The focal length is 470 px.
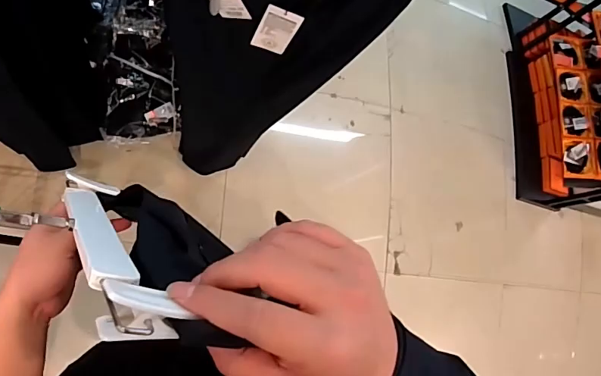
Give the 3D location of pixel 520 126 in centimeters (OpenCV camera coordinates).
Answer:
(107.0, -30.3, 204.7)

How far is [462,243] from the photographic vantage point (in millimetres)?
1827

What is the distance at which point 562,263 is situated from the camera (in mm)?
1986

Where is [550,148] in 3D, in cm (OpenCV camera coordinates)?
(122.4, -20.7, 200.9)

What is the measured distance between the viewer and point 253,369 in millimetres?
243

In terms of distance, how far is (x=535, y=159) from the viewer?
1997mm

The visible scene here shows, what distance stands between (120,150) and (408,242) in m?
1.09

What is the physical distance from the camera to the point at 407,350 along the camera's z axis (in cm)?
28.5

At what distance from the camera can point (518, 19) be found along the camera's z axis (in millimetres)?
2192

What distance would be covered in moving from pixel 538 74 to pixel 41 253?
228.8cm

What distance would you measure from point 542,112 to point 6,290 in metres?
2.27

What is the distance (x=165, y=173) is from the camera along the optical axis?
57.69 inches

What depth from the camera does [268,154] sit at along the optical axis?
1.60 m

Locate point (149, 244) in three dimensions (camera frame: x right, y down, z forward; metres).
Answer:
(-0.114, 0.043, 0.338)

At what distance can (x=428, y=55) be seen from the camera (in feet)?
6.43
